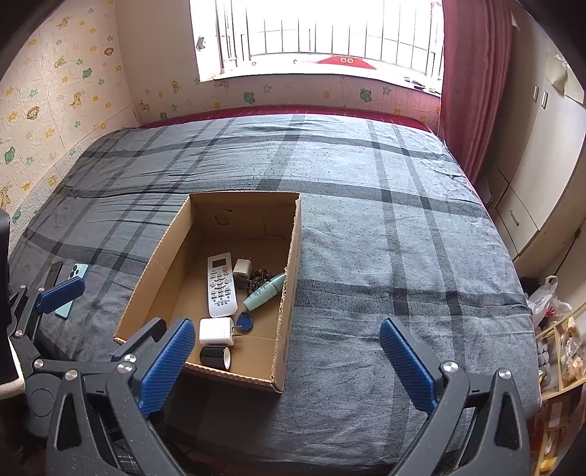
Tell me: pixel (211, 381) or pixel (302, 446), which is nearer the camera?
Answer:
That would be pixel (302, 446).
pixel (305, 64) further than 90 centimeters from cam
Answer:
Yes
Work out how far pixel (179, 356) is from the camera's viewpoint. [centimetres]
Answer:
8.9 centimeters.
